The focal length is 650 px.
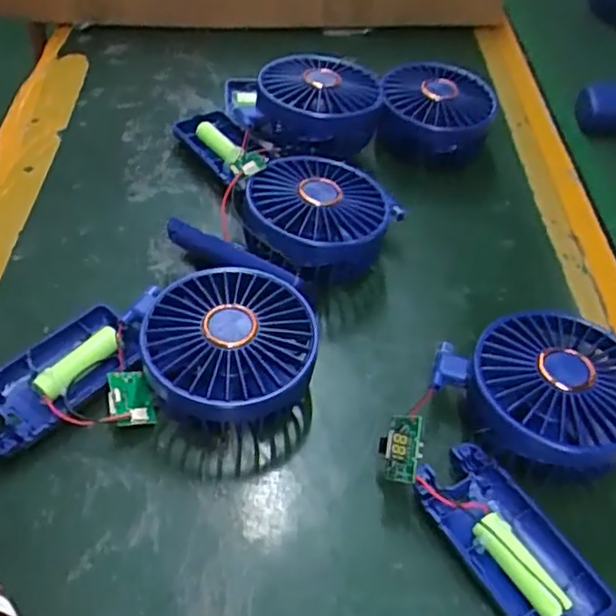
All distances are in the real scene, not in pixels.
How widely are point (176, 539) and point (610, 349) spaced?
9.13 inches

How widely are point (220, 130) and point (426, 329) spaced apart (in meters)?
0.22

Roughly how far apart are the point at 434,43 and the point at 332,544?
0.50m

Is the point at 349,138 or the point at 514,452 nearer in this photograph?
the point at 514,452

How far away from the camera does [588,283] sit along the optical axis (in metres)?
0.42

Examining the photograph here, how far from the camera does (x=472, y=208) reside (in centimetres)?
47.5

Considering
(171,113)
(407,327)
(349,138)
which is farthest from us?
(171,113)

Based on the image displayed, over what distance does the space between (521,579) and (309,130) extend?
29.7 cm

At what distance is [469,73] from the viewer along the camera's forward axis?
50.0 cm

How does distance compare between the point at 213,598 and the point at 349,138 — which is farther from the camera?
the point at 349,138

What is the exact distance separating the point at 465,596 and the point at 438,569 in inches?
0.62

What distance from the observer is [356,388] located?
1.186 ft

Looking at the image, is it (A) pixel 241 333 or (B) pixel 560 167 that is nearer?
(A) pixel 241 333

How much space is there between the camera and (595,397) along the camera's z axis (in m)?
0.31

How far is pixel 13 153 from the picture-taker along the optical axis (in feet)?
1.52

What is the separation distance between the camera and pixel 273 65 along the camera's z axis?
1.508 feet

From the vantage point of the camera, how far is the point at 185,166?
471mm

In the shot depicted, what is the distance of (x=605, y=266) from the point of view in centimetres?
43.4

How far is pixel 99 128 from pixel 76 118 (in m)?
0.02

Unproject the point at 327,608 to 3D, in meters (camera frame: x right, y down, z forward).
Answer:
(0.008, 0.130, 0.282)

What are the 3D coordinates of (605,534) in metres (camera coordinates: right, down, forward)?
(0.142, 0.108, 0.310)

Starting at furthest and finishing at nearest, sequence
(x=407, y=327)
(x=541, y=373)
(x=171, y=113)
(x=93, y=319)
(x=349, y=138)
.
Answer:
(x=171, y=113) > (x=349, y=138) > (x=407, y=327) > (x=93, y=319) > (x=541, y=373)

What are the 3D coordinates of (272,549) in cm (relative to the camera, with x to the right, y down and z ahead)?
(-1.6, 10.9, 29.4)
